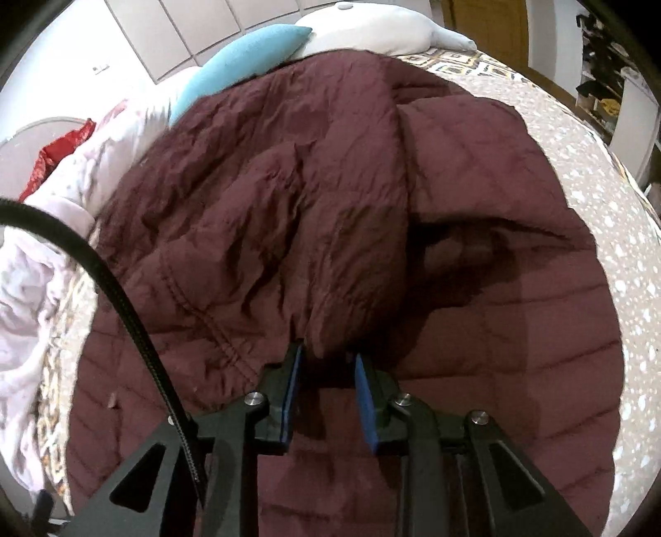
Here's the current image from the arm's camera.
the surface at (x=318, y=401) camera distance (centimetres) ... 11.4
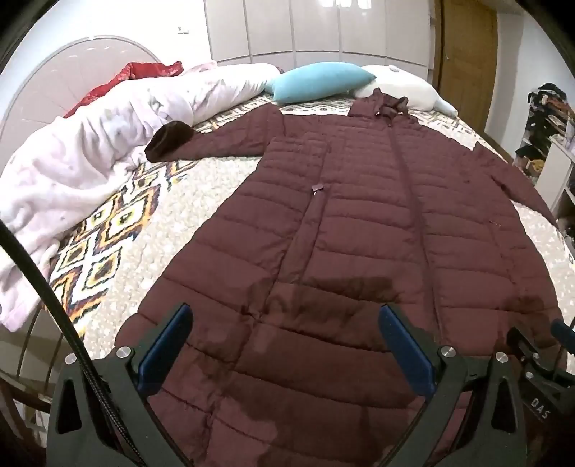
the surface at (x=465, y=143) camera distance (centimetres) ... 47.5
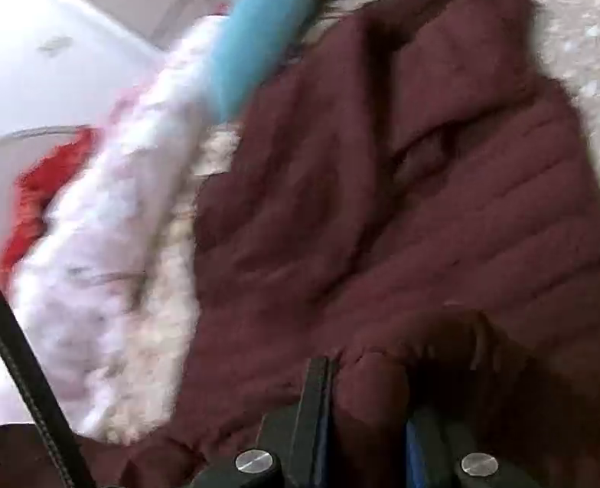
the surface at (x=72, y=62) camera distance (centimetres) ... 197.1
